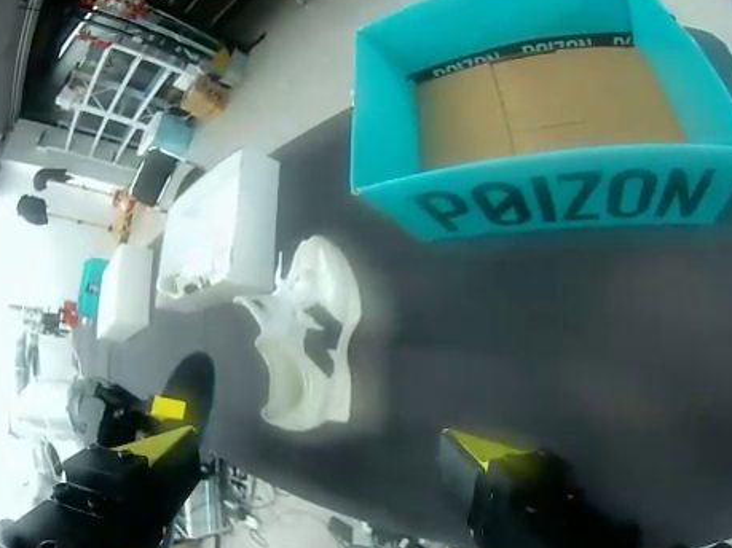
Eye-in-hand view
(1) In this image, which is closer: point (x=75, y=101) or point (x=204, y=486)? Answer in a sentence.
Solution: That's point (x=204, y=486).
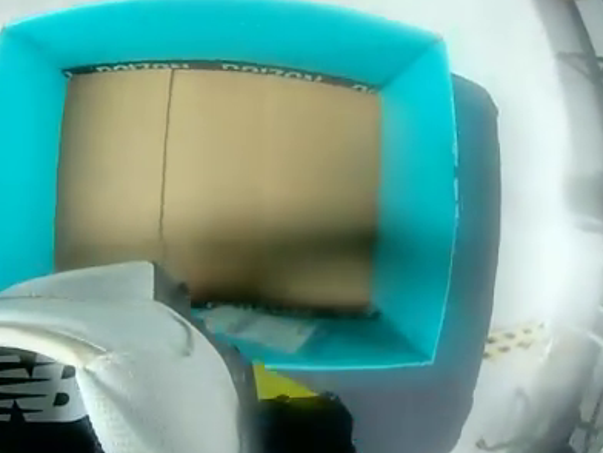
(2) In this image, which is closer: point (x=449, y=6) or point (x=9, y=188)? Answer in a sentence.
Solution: That's point (x=9, y=188).
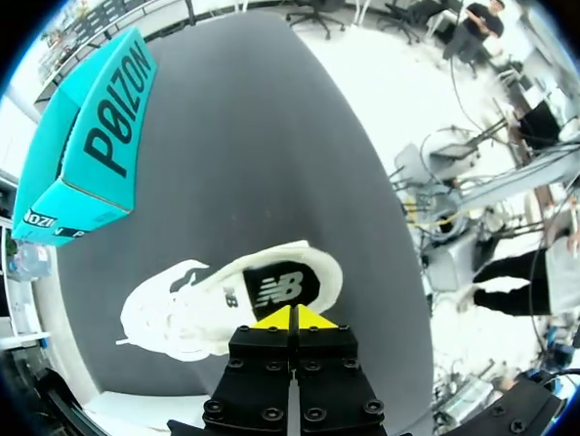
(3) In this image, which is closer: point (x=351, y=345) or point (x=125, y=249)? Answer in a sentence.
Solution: That's point (x=351, y=345).
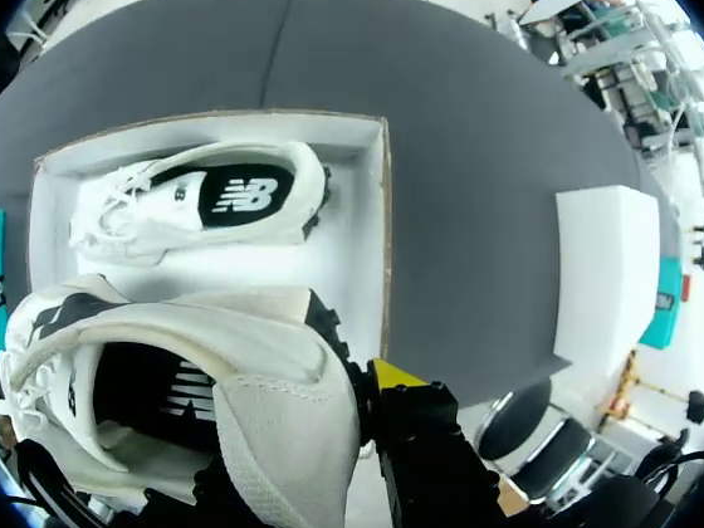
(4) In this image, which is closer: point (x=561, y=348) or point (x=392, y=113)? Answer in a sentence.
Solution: That's point (x=392, y=113).
